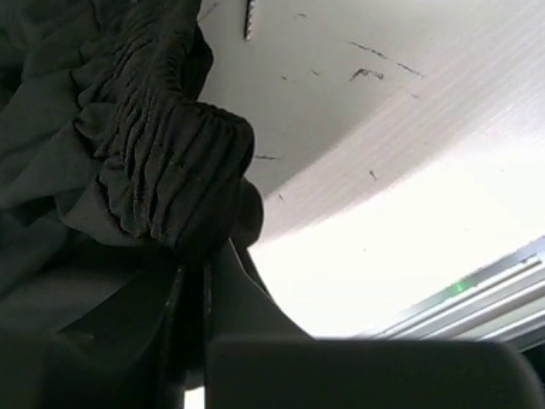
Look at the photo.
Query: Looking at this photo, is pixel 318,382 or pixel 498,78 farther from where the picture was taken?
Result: Pixel 498,78
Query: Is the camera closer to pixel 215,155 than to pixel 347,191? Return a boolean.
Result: True
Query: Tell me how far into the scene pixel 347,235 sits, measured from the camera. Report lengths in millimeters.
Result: 316 millimetres
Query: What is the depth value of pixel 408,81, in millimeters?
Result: 253 millimetres
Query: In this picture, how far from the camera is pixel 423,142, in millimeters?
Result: 272 millimetres
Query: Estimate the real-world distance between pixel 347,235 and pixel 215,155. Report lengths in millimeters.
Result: 198 millimetres
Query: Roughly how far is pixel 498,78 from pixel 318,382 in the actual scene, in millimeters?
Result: 242 millimetres
